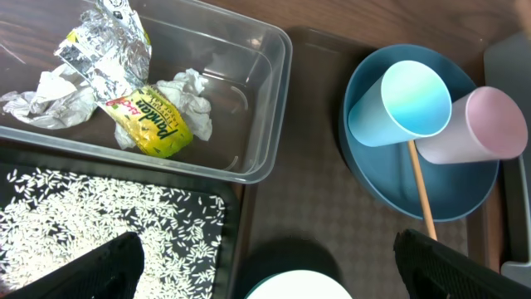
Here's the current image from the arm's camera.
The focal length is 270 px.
What's the distance to the black tray near (17, 157) from the camera position, in centimeters? Round it. -> Roughly 24 centimetres
I'm aiming for the pink cup: left or right from here? -> Right
gripper pushed 10 centimetres where it points... still short of the pink cup? Yes or no? -> Yes
What is the distance that the fingertips are from the pale blue bowl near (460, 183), in centimeters? Round it. -> Roughly 32 centimetres
You're trying to reach the black tray near (17, 157). Move left or right? -> Left
